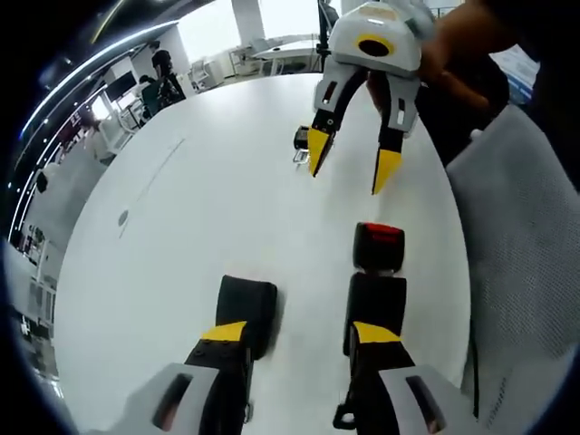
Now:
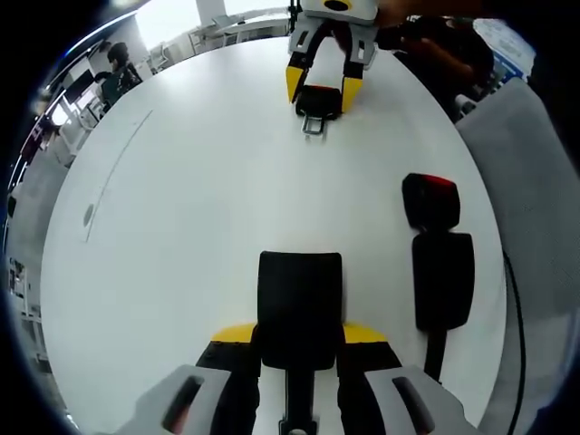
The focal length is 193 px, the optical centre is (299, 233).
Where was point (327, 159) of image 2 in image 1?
[305, 203]
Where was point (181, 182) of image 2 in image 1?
[201, 204]
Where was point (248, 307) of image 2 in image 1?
hidden
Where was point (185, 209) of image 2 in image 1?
[199, 225]
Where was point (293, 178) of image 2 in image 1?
[275, 216]
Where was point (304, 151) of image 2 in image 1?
[289, 195]
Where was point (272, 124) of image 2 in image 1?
[274, 169]
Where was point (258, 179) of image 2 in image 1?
[252, 213]
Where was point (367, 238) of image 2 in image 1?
[315, 269]
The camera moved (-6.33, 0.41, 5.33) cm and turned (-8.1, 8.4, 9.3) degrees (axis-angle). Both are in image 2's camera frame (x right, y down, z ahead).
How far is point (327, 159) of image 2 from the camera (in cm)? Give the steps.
In image 1: (305, 203)
Lens distortion: small
With the camera's turn undone = (305, 203) rotated by (8.1, -8.4, -9.3) degrees = (269, 176)
Disparity in x = 269 - 327 = -58 px
Pixels from centre = 269 - 299 = -30 px
Depth = (focal length × move right - pixels from centre × move ahead) / disparity = (193 × (-6.33) - (-30) × 5.33) / (-58) = (-1221.69 - (-159.9)) / (-58) = -1061.79 / (-58) = 18.3 cm
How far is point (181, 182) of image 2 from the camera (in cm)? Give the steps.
In image 1: (201, 204)
Lens distortion: too large to triangulate
Depth by eye ≈ 17.6 cm
